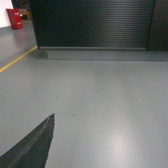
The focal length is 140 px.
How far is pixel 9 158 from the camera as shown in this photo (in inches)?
2.62

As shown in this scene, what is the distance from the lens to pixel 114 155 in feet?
2.271

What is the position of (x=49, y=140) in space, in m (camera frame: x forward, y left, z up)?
(0.092, 0.022, -0.037)

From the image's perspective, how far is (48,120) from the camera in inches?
3.67

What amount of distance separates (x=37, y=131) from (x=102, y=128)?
2.648ft

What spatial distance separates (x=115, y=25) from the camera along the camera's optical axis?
1.597m

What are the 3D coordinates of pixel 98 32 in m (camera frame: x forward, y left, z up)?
(1.631, -0.167, 0.600)

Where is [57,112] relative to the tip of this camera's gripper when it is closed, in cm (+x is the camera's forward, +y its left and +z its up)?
(88.0, 20.0, -17.3)

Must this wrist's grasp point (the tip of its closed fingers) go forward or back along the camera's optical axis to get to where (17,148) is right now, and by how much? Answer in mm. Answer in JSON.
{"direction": "back", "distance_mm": 27}

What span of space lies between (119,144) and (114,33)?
1292mm

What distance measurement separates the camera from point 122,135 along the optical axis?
2.582ft

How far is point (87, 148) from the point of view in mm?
732

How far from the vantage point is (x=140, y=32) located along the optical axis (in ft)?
5.141

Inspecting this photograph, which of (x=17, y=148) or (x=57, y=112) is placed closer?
(x=17, y=148)

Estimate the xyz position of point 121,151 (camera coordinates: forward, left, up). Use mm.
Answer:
(704, -193, -354)

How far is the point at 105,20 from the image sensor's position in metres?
1.591

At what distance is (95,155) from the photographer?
0.696 meters

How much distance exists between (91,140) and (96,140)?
0.089 feet

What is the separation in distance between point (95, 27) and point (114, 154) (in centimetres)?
136.6

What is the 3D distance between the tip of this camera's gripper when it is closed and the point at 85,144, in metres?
0.722
